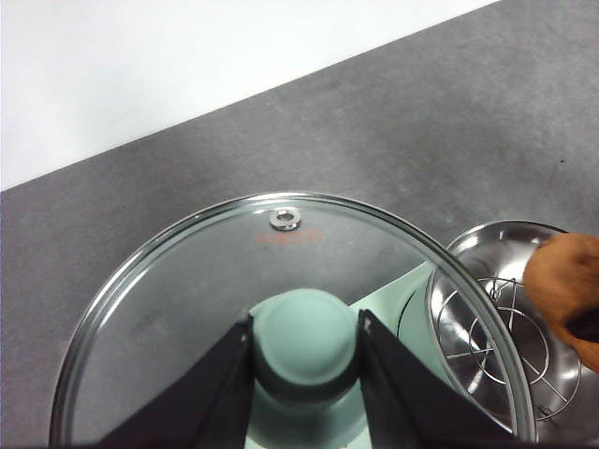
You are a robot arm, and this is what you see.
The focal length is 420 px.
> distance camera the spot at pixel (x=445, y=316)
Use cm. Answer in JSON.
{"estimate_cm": 36.8}
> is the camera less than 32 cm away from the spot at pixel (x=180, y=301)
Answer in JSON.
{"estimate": true}
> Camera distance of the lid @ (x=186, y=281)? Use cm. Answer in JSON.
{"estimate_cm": 16.6}
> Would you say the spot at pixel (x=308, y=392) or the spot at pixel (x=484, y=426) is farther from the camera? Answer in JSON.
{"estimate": "spot at pixel (x=308, y=392)"}
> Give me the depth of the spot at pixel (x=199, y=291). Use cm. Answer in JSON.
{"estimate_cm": 16.7}
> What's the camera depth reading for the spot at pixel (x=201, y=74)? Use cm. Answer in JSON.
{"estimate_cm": 49.3}
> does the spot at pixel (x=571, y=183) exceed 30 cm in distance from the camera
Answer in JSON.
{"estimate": true}
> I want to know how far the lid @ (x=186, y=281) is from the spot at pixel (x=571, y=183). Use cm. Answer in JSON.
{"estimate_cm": 52.3}
